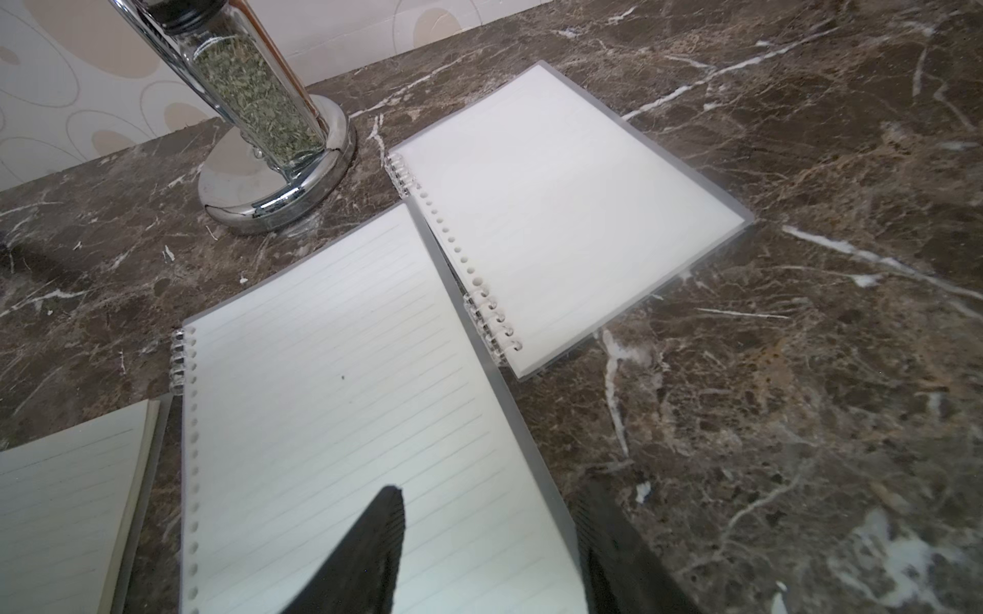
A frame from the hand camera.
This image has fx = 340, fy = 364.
To put a marker next to the small jar near (223, 43) on the side nearest the top lined page near (568, 218), should it go on the left or right of the small jar near (223, 43) in the photo?
A) right B) left
A
In the image, which direction should the top lined page near (568, 218) be nudged to increase its distance from the small jar near (223, 43), left or right?
A) right B) left
A
